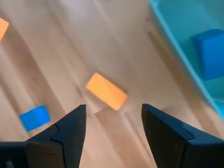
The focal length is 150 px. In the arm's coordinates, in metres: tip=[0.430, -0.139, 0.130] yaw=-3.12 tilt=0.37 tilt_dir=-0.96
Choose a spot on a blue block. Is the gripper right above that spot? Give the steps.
Blue block: pixel (213, 52)
Spot straight below the gripper: (125, 92)
Offset right in the image ≈ 0.113 m
Offset up in the image ≈ 0.056 m
Image right, in the arm's axes = (cos(yaw), sin(yaw)) = (cos(-3.12), sin(-3.12)) = (-1.000, -0.022)
Image up, in the arm's axes = (-sin(yaw), cos(yaw)) = (0.022, -1.000)
Move = offset right × image right + offset up × image up = 0.113 × (-1.000, -0.022) + 0.056 × (0.022, -1.000) = (-0.112, -0.058) m
Goal = tip + move = (0.430, -0.139) + (-0.112, -0.058) = (0.318, -0.197) m
Length of the move = √((-0.112)² + (-0.058)²) = 0.126 m
Lined up (within 0.02 m)? 0.126 ≥ 0.02, so no
